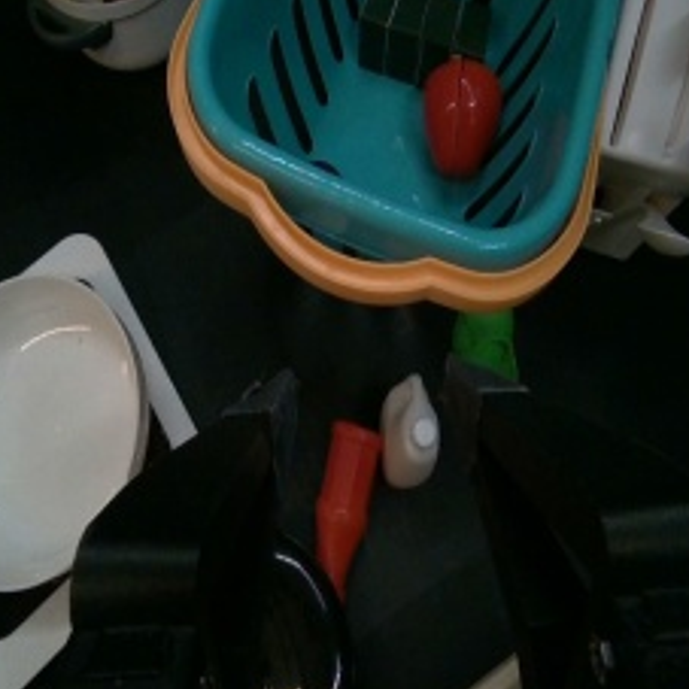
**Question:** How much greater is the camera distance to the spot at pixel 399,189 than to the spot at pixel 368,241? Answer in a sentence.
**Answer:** The camera's distance to the spot at pixel 399,189 is greater than its distance to the spot at pixel 368,241 by 13.4 centimeters.

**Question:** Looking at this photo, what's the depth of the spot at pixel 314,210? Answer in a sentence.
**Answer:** Along the camera's viewing axis, the spot at pixel 314,210 is 20.9 centimeters out.

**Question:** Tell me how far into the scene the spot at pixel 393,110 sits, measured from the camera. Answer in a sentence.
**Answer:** The distance from the camera to the spot at pixel 393,110 comes out to 36.2 centimeters.

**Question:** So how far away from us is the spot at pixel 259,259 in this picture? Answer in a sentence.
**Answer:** The z-distance from the camera to the spot at pixel 259,259 is 34.0 centimeters.

